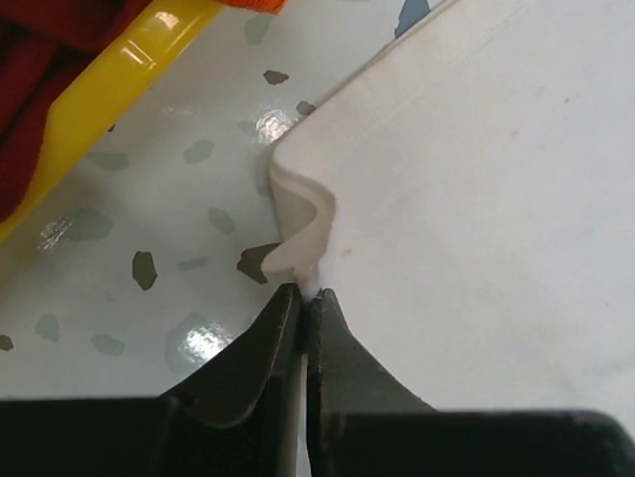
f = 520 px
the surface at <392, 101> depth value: 19.9 centimetres
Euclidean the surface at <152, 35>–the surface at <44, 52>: 2.2 centimetres
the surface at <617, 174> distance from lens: 23.4 centimetres
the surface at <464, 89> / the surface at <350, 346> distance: 14.4 centimetres
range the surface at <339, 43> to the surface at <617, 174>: 14.6 centimetres
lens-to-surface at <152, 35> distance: 11.5 centimetres
